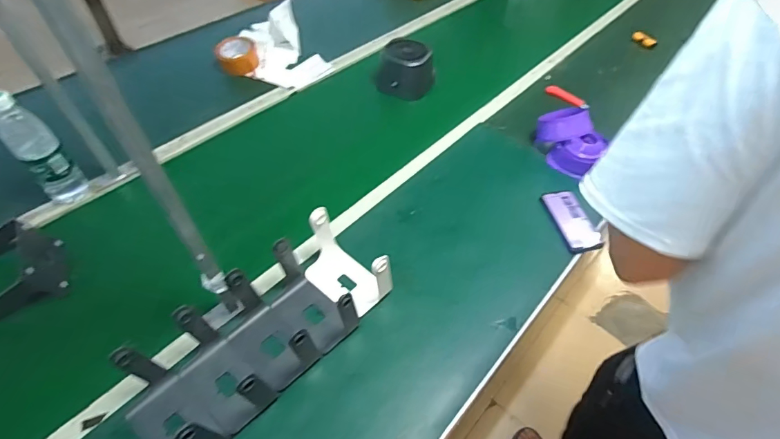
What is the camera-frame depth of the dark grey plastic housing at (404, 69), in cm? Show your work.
Edge pixels: (404, 38), (404, 100)
Actual span across the view ≈ 16.7 cm
Span in pixels = 100 - 38 = 62 px
Focal length ≈ 430 px
Depth = focal length × actual span / span in pixels = 430 × 16.7 / 62 = 115.8 cm
